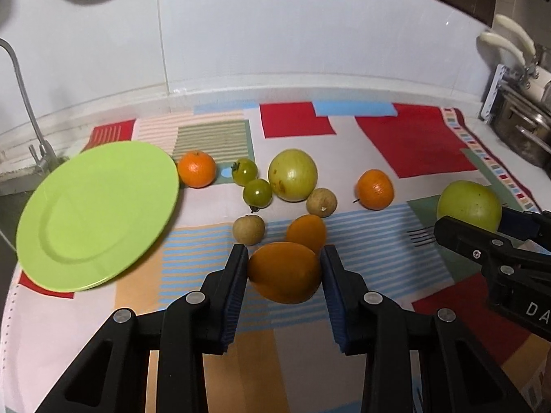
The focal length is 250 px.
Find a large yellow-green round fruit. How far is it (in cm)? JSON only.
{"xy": [292, 170], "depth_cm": 22.7}
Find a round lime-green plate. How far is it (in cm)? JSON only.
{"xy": [90, 220], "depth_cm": 20.9}
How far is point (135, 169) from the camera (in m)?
0.264
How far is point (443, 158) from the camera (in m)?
0.332
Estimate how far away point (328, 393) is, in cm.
12.3
